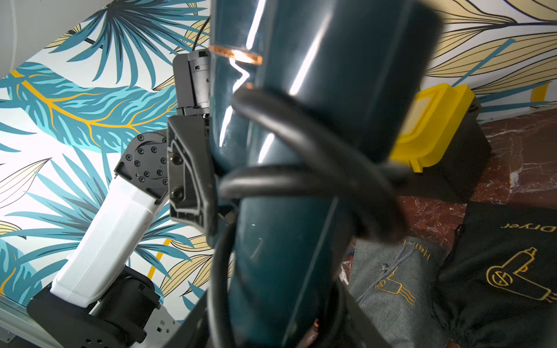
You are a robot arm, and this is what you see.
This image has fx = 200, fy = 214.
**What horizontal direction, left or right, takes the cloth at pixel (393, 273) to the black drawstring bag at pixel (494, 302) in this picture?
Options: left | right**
right

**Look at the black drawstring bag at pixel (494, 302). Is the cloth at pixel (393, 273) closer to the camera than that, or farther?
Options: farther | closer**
farther

